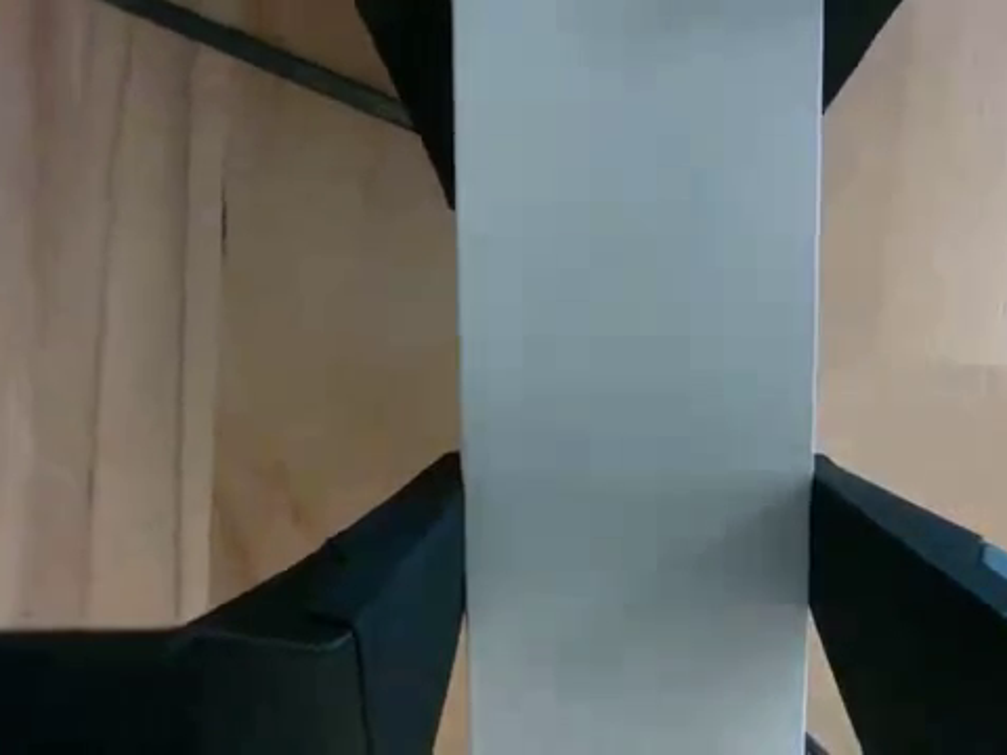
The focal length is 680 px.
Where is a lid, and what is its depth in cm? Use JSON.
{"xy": [634, 378], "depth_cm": 8.5}
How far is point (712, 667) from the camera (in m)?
0.089
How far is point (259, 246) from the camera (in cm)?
12.5
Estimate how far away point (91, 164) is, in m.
0.119
